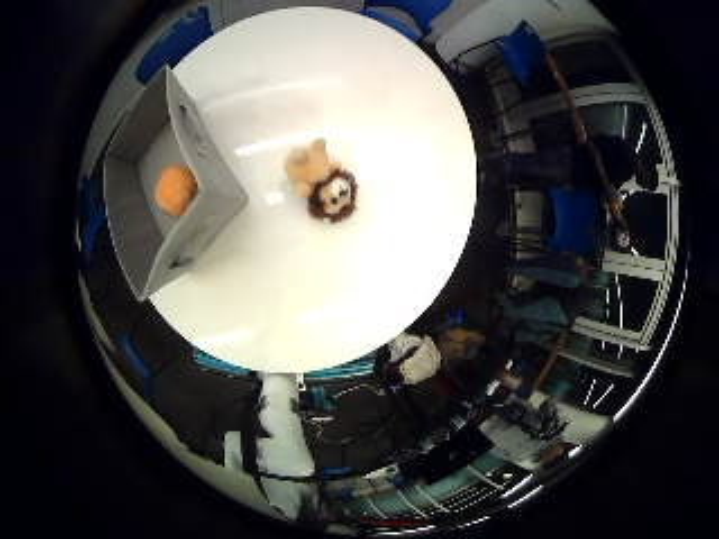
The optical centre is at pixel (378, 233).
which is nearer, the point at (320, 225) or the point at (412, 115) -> The point at (320, 225)
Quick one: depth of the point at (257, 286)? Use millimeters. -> Approx. 273mm
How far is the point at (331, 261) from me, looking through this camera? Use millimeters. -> Approx. 330mm
